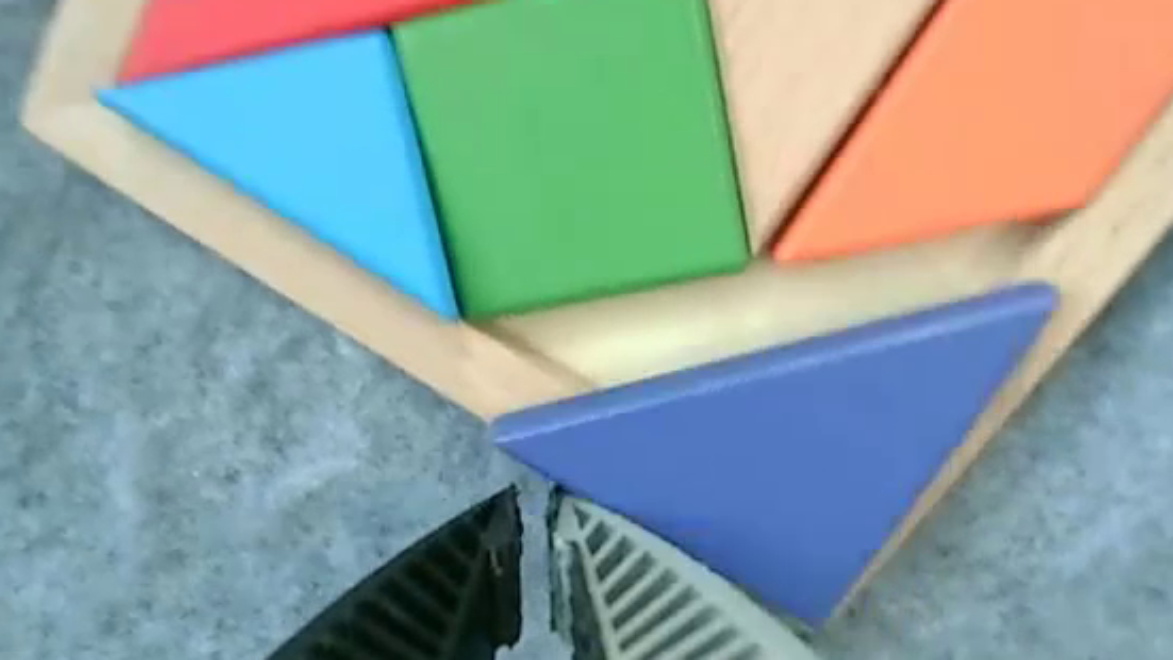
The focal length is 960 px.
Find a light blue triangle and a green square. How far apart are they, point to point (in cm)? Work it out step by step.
Light blue triangle: at (307, 124), depth ≈ 11.1 cm
Green square: at (567, 101), depth ≈ 10.8 cm
Offset in the image plane ≈ 3.0 cm
Depth offset = 11.1 - 10.8 = 0.3 cm
Straight-line distance = sqrt(offset in the image plane^2 + depth offset^2) = sqrt(3.0^2 + 0.3^2) = 3.0 cm
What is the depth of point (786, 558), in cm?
11.8
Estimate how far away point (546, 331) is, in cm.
12.5
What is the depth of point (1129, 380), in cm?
12.1
